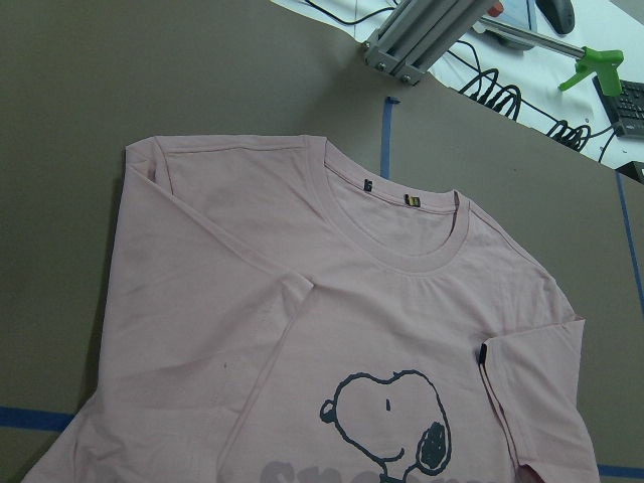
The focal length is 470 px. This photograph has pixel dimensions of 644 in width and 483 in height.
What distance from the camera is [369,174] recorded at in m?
0.451

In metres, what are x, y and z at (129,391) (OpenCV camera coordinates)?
(-0.119, 0.091, 0.288)

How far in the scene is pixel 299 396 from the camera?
342 millimetres

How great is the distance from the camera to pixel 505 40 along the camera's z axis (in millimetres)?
842

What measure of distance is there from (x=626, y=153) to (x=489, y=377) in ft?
2.416

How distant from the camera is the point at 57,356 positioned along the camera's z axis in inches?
11.09

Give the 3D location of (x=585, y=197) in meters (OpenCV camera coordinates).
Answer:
(0.347, -0.062, 0.618)

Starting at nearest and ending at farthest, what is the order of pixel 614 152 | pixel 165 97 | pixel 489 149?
pixel 165 97 → pixel 489 149 → pixel 614 152

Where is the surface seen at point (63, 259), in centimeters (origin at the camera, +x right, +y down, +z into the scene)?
(-16.7, 0.9, 30.1)

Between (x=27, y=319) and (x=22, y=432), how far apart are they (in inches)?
2.52

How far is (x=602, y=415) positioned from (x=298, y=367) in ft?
1.164

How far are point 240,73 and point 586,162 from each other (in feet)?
1.633

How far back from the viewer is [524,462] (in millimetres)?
416

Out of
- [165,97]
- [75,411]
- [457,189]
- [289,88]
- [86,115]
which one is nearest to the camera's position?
[75,411]

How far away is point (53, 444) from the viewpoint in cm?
26.3

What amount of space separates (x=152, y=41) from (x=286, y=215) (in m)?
0.182

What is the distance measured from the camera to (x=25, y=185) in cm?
30.5

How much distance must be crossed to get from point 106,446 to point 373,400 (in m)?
0.193

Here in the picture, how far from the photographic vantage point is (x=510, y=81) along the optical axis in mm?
823

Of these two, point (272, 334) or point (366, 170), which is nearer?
point (272, 334)

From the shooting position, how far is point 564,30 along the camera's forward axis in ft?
3.197

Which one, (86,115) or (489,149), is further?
(489,149)

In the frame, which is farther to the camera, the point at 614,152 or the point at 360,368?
the point at 614,152
